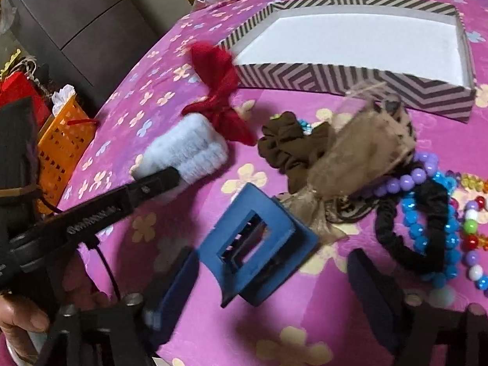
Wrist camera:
If the rule is 'grab the black scrunchie at column 430, row 196 unless it is closer to the camera than the brown scrunchie at column 291, row 151', should the black scrunchie at column 430, row 196 be grabbed?
No

From the camera's viewpoint, on which side of the blue clip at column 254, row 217 is the black scrunchie at column 430, row 196 not located: left or right?
Left

If the camera fired its flash, would the brown scrunchie at column 291, row 151 catch less of that light than the black scrunchie at column 430, row 196?
Yes

In the camera's view, which way would the brown scrunchie at column 291, row 151 need to slide to line up with the black scrunchie at column 430, row 196: right or left?
Right

